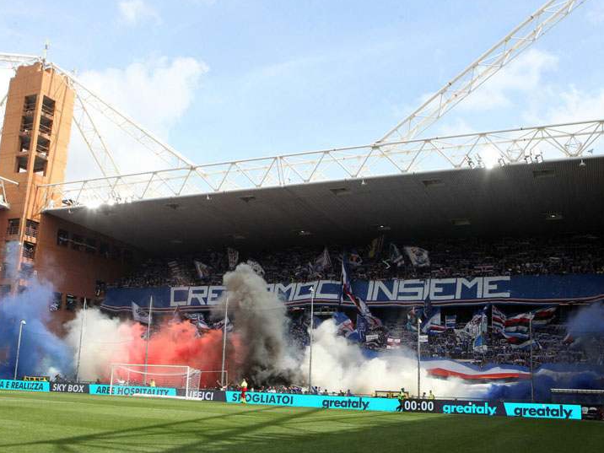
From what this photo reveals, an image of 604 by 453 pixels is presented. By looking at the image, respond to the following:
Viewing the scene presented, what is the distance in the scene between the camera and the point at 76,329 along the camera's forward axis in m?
60.8

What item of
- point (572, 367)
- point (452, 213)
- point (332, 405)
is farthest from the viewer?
point (452, 213)

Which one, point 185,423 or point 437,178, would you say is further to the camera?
point 437,178

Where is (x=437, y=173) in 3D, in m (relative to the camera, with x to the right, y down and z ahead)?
(9.85, -3.86, 45.06)

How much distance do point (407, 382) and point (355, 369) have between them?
15.4 feet

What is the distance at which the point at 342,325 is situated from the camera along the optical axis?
55.5m

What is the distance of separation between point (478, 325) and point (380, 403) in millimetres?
18092

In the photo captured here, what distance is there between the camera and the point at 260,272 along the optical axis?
63296 millimetres

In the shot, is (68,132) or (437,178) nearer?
(437,178)

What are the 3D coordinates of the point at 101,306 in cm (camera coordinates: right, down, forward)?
(-2126, 851, 6589)

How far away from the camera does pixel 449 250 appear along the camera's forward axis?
59847 mm

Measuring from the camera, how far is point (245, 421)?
23254 millimetres

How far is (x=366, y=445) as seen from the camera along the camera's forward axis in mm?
16411

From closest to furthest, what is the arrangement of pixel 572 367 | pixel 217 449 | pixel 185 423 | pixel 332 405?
pixel 217 449 < pixel 185 423 < pixel 332 405 < pixel 572 367

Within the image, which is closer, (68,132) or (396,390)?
(396,390)

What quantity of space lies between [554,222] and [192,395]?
112 feet

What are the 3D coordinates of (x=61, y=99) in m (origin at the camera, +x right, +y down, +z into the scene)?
(-24.29, -12.76, 62.64)

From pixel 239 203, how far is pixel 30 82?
84.5ft

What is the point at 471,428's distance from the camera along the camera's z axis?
75.8 ft

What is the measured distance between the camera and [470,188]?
47.9 meters

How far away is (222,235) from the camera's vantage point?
63.5 meters

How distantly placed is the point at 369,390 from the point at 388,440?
32.9 m

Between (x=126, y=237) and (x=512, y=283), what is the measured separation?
1566 inches
